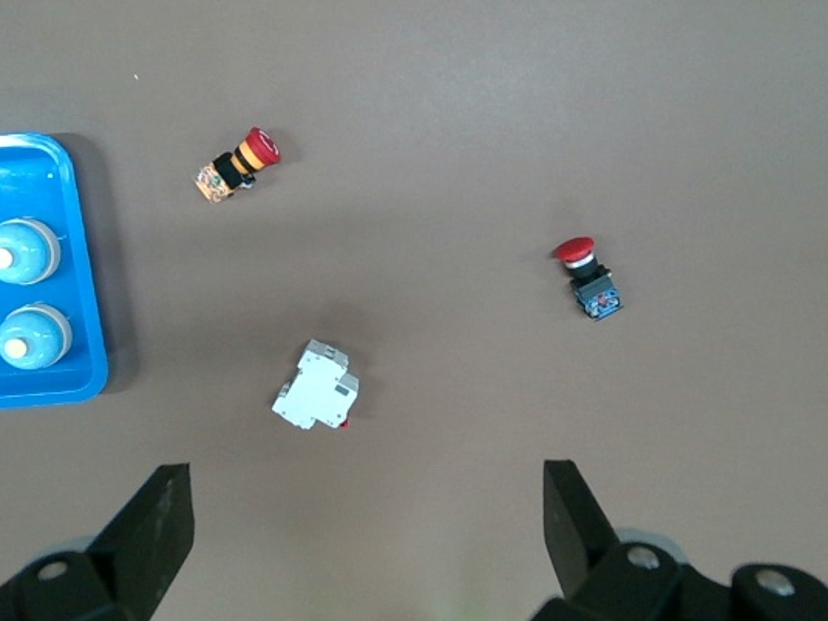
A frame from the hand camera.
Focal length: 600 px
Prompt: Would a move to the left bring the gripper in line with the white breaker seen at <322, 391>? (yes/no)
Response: yes

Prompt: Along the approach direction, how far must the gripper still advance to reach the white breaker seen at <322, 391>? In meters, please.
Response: Still 0.413 m.

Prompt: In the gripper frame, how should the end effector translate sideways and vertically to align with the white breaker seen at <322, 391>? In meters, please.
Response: It's 0.069 m left and 0.122 m down.

